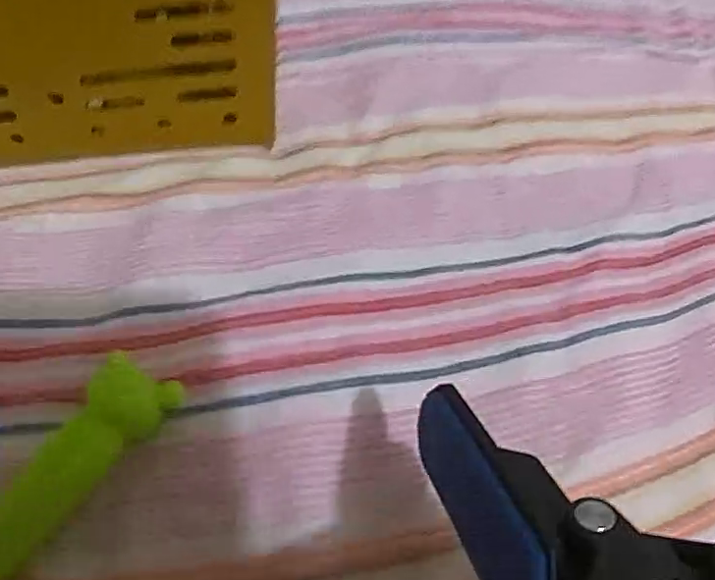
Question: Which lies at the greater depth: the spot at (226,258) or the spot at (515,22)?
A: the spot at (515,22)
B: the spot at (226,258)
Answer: A

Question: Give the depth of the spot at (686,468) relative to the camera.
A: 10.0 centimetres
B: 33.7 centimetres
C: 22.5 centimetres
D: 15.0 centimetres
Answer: D

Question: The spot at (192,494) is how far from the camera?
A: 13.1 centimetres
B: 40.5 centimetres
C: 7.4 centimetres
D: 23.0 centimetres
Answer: A

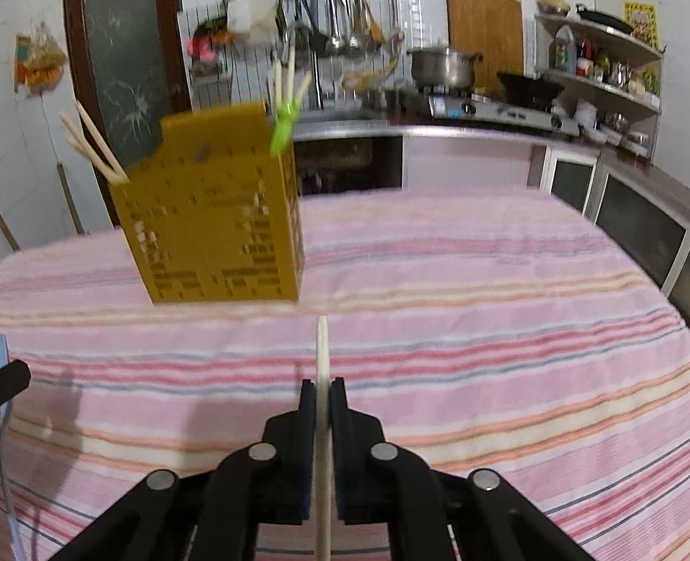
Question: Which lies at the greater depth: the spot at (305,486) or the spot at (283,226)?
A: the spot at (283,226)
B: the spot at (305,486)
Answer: A

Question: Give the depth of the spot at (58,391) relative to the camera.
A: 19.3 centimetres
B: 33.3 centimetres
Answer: A

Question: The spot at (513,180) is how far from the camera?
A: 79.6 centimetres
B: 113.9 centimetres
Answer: B

